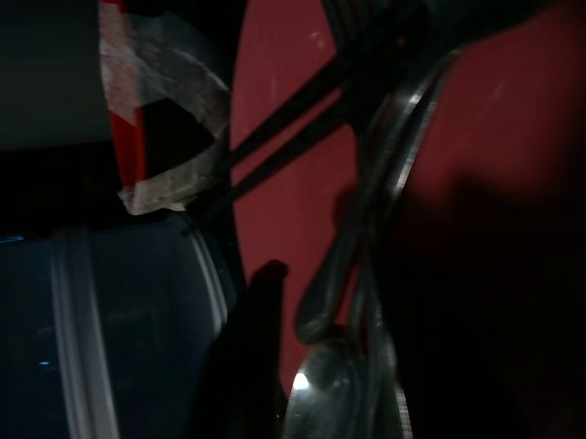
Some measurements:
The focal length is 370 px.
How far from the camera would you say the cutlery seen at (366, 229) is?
89 mm

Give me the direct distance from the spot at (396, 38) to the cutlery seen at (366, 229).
41 mm

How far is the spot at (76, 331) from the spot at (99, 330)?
15 mm

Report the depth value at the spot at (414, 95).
71 mm

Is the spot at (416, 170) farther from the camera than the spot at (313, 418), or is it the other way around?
The spot at (313, 418)

